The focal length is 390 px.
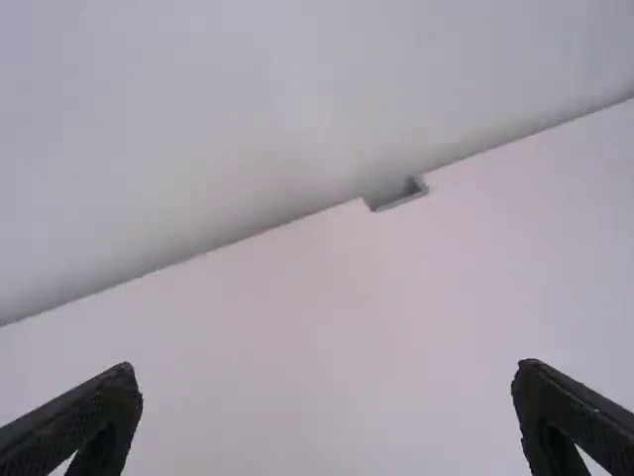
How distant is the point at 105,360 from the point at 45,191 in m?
0.151

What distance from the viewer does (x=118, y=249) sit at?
15.09 inches

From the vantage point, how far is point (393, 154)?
416mm

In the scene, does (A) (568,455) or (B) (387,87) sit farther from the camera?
(B) (387,87)

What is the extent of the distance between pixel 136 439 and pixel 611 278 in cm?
37.6

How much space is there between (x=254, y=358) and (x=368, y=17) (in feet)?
0.953

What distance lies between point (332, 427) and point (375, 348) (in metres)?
0.065

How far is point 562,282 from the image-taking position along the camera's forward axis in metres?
0.303

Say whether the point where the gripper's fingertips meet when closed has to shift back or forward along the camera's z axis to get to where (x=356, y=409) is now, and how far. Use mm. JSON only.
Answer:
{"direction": "forward", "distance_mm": 168}

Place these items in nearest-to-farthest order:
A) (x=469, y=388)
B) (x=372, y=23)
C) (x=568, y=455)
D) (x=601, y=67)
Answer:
1. (x=568, y=455)
2. (x=469, y=388)
3. (x=372, y=23)
4. (x=601, y=67)

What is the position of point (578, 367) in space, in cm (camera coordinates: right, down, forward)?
(17.0, 8.4, 25.8)

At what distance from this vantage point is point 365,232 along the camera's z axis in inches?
14.77

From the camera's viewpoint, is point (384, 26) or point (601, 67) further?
point (601, 67)

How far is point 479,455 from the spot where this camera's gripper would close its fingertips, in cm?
19.1

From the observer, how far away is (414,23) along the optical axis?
1.085 feet

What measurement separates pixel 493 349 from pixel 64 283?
1.319 ft

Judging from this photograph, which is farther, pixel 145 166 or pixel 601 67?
pixel 601 67

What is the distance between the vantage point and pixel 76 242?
0.363 meters

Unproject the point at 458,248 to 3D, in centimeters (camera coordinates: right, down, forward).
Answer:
(11.8, 0.6, 34.3)

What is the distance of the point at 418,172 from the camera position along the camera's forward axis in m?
0.442

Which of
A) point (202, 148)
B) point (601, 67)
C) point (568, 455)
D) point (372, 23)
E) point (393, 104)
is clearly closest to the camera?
point (568, 455)

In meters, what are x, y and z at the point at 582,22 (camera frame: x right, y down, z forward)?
(0.257, -0.219, 0.383)

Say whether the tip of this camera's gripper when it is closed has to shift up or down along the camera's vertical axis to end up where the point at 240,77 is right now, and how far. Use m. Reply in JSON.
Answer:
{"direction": "up", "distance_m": 0.169}

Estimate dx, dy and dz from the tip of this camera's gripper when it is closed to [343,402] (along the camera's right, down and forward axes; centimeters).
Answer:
(1.2, 7.7, 17.3)

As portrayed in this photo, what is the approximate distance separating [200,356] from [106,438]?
240 mm

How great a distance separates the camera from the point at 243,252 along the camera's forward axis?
0.385 m

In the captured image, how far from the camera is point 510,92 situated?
0.410 metres
